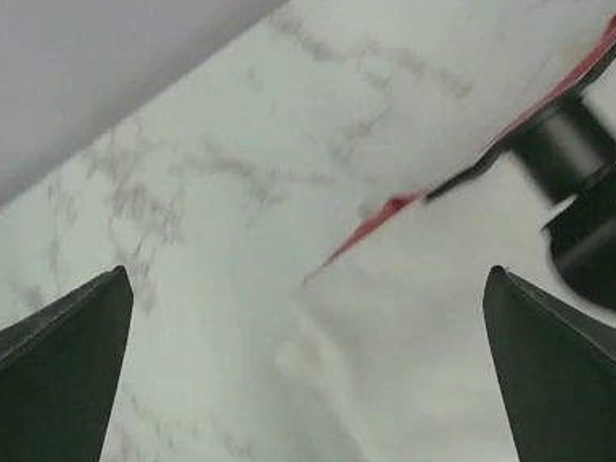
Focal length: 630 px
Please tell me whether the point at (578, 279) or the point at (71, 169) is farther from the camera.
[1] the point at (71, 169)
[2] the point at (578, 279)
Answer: [1] the point at (71, 169)
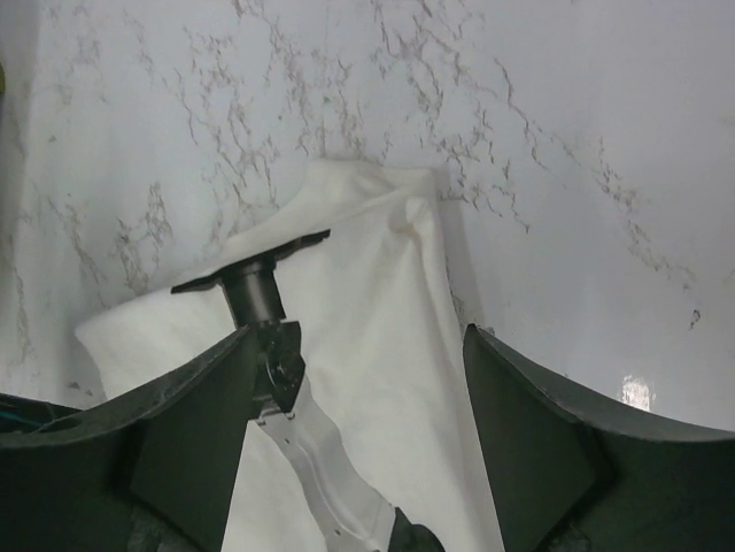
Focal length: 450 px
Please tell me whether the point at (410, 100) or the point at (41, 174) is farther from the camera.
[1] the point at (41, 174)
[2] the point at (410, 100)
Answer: [1] the point at (41, 174)
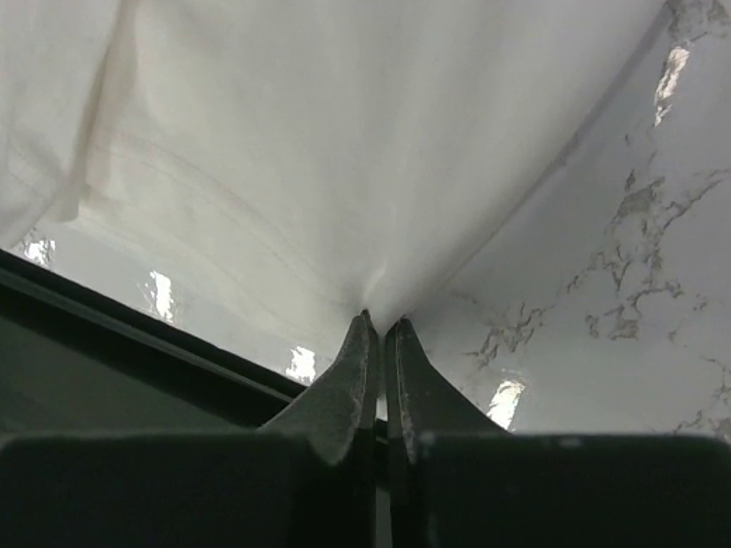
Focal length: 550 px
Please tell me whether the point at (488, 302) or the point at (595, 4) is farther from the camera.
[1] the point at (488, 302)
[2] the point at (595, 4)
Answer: [1] the point at (488, 302)
